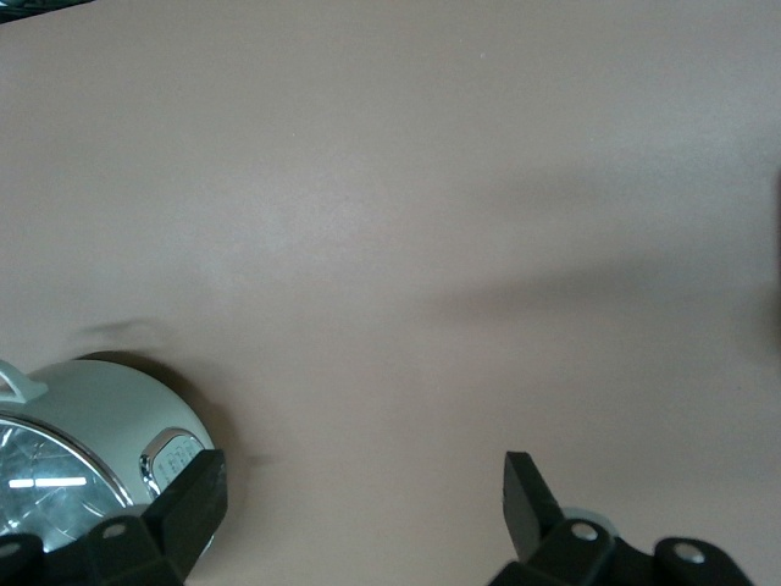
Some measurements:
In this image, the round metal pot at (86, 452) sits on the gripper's left.
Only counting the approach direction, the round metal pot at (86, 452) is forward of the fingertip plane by 0.178 metres.
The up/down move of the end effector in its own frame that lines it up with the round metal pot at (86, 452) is 0.068 metres down.
